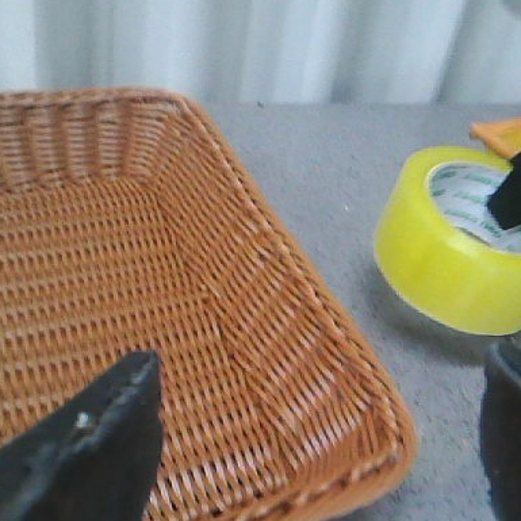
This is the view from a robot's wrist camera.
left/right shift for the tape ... 0.091 m to the right
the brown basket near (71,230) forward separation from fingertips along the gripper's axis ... 0.289 m
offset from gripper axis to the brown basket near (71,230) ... 0.148 m to the left and 0.068 m down
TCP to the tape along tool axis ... 0.228 m
